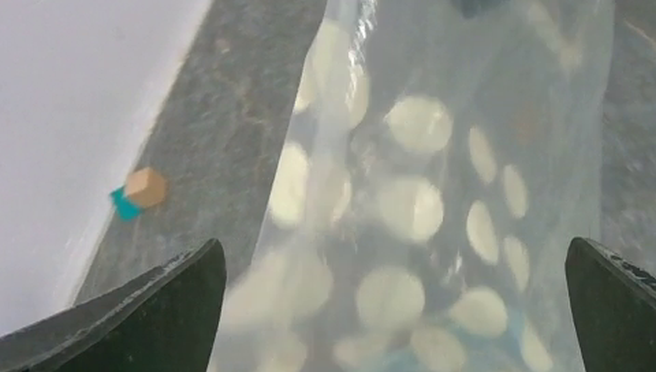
Verify: the spot at pixel <208, 6> has smaller depth from the camera than the spot at pixel <105, 246>.
Answer: nope
Using depth, how far is the spot at pixel <171, 207> from the spot at pixel <157, 246>?
Answer: 4.7 cm
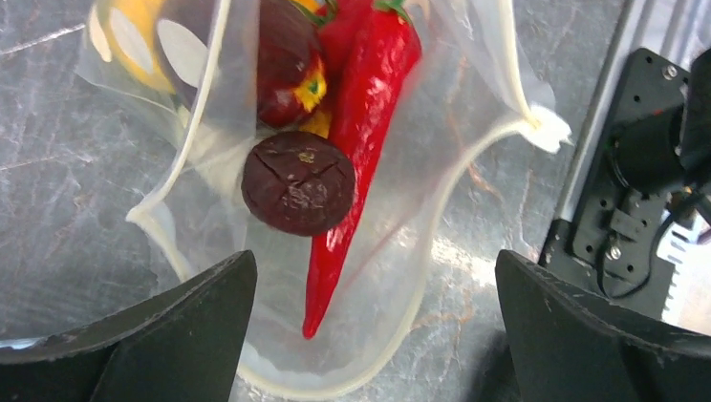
Verify: the spot at pixel <502, 160> has smaller depth from the camera than the spot at pixel <579, 336>.
Answer: nope
Using depth, how far is the spot at pixel <579, 336> from the spot at pixel <502, 160>?
Answer: 25.9 cm
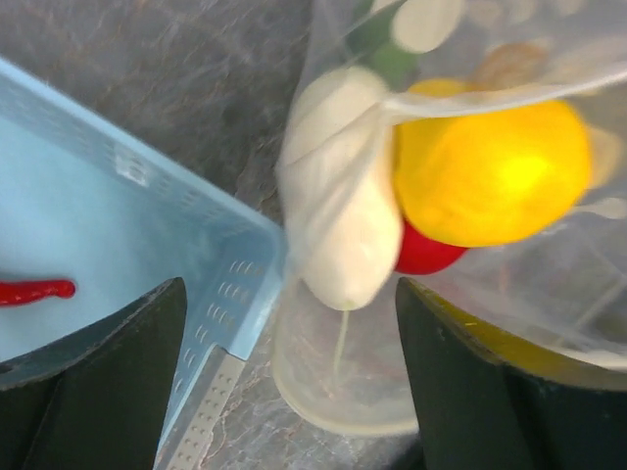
Verify: the spot at pixel <462, 404> has smaller depth from the camera than the spot at pixel <565, 122>.
Answer: yep
Using depth, how far is the spot at pixel <565, 122> from the spot at pixel <462, 404>?
Answer: 12.1 cm
